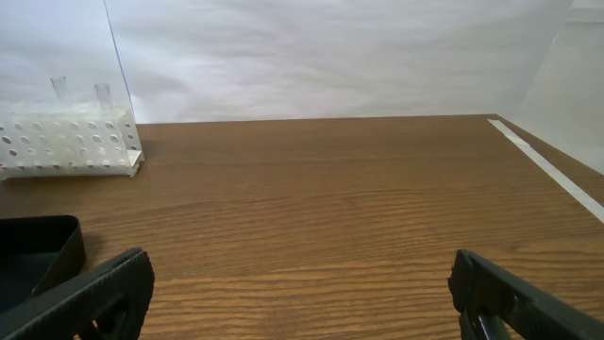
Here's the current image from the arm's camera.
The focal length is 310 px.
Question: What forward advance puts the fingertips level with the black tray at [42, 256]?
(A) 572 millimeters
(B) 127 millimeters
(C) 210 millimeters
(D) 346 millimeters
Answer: B

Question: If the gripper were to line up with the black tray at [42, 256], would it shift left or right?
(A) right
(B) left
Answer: B

